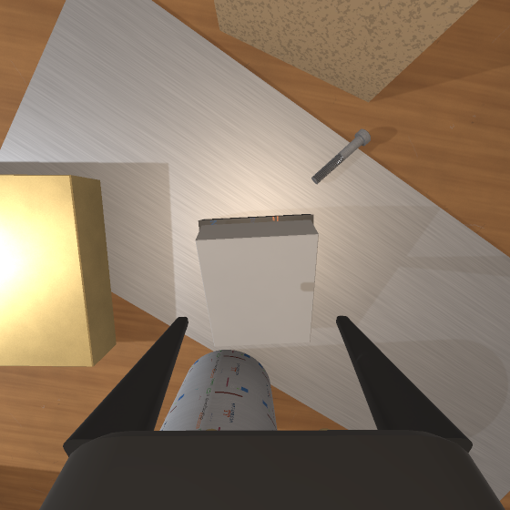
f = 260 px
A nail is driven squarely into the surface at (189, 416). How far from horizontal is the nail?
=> 2 degrees.
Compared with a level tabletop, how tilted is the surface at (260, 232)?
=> 71 degrees.
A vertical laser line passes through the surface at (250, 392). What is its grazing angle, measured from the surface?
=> 2 degrees.
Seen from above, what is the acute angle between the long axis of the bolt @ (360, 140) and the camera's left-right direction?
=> 42 degrees.
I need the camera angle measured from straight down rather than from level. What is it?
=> 10 degrees.
